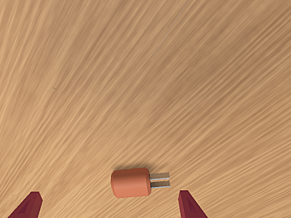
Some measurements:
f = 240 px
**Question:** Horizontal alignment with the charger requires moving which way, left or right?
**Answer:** right

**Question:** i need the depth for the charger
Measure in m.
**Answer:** around 0.212 meters

